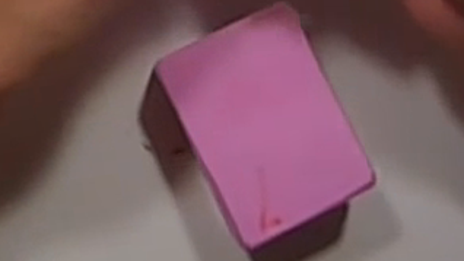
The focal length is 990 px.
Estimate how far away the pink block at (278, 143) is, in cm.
33.2
